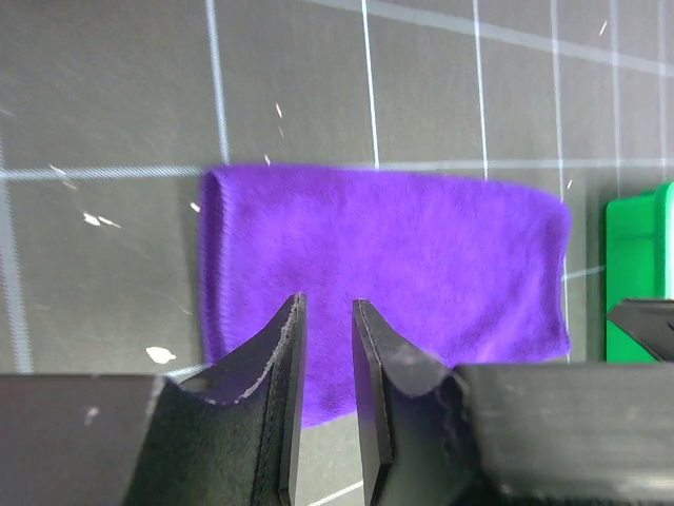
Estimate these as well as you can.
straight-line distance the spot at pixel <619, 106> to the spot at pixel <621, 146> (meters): 0.04
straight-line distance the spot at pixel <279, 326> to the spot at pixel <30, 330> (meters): 0.15
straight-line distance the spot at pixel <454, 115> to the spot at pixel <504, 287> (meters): 0.14
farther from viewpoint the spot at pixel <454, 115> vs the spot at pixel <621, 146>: spot at pixel <621, 146>
